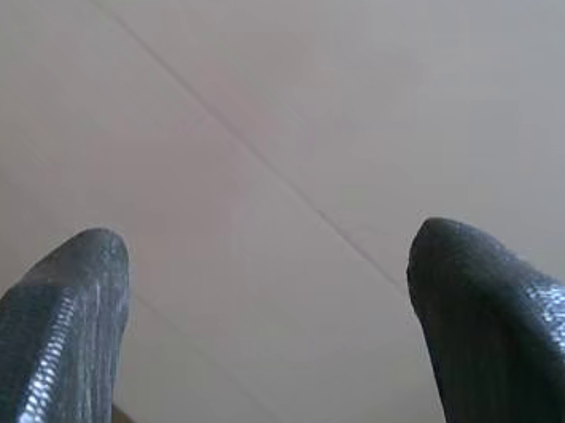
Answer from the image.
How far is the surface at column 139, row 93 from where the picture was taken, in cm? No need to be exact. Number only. 57
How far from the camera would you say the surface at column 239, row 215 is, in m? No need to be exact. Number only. 0.61
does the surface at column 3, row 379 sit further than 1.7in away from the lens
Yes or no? Yes
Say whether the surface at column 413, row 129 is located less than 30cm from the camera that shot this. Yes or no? No
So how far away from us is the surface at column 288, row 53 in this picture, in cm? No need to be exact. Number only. 50
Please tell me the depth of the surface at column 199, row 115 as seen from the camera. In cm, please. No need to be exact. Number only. 56
